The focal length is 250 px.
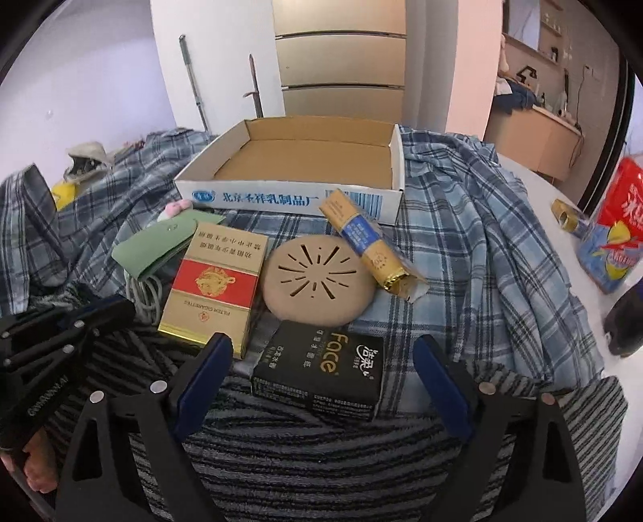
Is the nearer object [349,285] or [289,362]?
[289,362]

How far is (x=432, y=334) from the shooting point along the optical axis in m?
0.155

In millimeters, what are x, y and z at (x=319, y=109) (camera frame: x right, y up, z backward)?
(-5, 694, -917)

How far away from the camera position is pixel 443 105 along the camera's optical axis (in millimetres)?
945

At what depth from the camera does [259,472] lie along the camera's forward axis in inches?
3.31

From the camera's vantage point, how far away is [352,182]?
0.884 ft

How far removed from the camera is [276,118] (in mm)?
332

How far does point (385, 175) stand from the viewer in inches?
10.98

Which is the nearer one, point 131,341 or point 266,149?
point 131,341

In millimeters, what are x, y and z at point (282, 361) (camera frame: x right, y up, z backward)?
(-19, -47, -119)

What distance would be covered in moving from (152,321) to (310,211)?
6.71 inches

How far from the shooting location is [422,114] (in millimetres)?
1239

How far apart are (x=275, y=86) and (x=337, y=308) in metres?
1.580

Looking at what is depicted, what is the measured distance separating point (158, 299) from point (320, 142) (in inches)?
12.05

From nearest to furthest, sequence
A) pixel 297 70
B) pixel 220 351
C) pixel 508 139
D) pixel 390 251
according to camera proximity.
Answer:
pixel 220 351 → pixel 390 251 → pixel 297 70 → pixel 508 139

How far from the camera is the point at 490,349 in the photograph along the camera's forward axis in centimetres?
14.1

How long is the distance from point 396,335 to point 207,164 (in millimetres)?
298

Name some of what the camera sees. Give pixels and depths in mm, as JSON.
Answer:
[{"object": "gold-blue packet", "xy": [366, 241], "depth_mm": 146}, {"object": "striped cloth", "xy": [321, 462], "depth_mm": 86}, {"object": "gold-red cigarette carton", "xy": [212, 288], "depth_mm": 148}, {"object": "tan round disc", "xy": [317, 281], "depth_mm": 170}]
